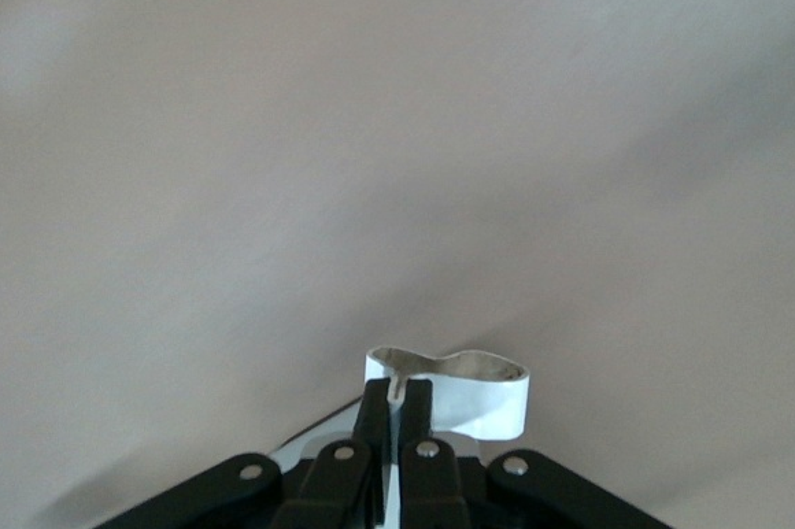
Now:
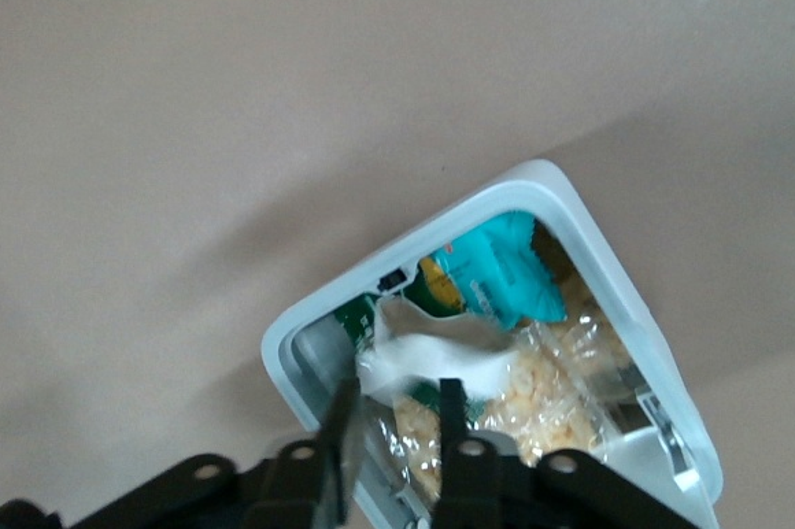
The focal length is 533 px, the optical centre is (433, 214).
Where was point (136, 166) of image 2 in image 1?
[51, 377]
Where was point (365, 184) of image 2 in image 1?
[250, 400]
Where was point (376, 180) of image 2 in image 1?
[258, 397]
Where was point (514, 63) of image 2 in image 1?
[359, 313]
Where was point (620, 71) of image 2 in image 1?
[442, 324]
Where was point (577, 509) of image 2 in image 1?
on the gripper
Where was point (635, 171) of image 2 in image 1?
hidden
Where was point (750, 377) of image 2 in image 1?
out of view
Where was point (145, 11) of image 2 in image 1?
[48, 253]
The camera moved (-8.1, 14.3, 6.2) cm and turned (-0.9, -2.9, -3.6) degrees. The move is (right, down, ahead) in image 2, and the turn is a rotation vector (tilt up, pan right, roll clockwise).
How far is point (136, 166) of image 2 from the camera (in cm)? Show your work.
Same point in image 1: (51, 377)
Lens distortion: small
With the camera's turn undone = (51, 377) rotated by (0.9, 2.9, 3.6) degrees = (83, 340)
Shift in y = 340 - 166 = 174 px
Pixels from centre = 340 - 214 = 126 px
Depth = (focal length * move down - pixels from centre * move ahead) / shift = (533 * 14.3 - 126 * 6.2) / 174 = (7621.9 - 781.2) / 174 = 6840.7 / 174 = 39.3 cm
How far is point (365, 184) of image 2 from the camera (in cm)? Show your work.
Same point in image 1: (250, 400)
Lens distortion: small
With the camera's turn undone = (250, 400) rotated by (0.9, 2.9, 3.6) degrees = (270, 377)
Shift in y = 377 - 184 = 193 px
Pixels from centre = 377 - 214 = 163 px
Depth = (focal length * move down - pixels from centre * move ahead) / shift = (533 * 14.3 - 163 * 6.2) / 193 = (7621.9 - 1010.6) / 193 = 6611.3 / 193 = 34.3 cm
